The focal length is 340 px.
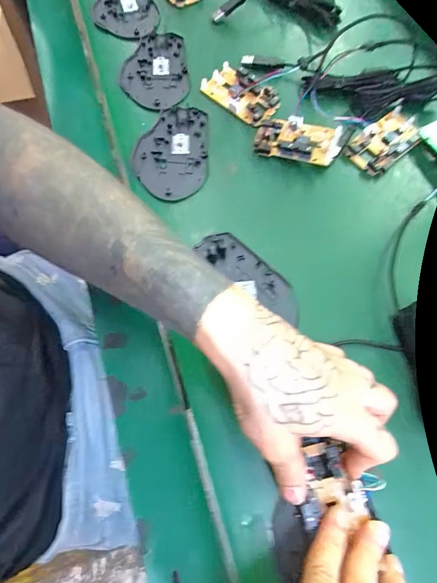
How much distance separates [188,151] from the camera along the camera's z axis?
13.26 inches

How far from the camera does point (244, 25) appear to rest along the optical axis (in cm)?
42.5

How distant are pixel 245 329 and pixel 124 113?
0.29 metres

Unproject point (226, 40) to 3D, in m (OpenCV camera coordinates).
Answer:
(0.011, -0.327, 0.445)

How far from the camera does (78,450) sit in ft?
1.18

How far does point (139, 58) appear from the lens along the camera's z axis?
386 mm

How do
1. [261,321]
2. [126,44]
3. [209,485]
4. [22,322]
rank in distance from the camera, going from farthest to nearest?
[126,44] > [22,322] > [209,485] > [261,321]

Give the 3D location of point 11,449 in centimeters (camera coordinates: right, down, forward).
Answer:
(-16.6, 12.6, 27.3)

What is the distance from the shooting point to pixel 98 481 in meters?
0.36

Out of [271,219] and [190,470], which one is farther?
[271,219]

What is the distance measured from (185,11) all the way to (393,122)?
290 mm

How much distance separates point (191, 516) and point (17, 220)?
0.740 feet

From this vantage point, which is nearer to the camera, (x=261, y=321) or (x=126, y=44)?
(x=261, y=321)

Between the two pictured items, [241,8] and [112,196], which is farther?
[241,8]

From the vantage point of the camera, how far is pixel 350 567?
20.7 centimetres

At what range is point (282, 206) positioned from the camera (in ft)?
1.13

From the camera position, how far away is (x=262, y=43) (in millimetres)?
448

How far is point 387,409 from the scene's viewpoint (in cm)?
23.3

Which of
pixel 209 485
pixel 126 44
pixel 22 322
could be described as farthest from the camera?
pixel 126 44

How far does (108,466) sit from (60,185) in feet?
0.99

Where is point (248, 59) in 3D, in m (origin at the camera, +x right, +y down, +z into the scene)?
(0.033, -0.260, 0.384)

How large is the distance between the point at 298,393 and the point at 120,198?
0.16m

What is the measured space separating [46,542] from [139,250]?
13.10 inches
